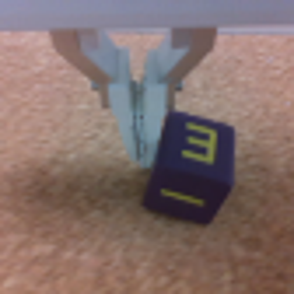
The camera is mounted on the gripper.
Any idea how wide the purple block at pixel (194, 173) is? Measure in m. 0.032 meters
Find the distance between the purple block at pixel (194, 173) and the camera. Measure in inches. 6.0 inches
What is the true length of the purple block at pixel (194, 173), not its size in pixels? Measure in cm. 4.5 centimeters
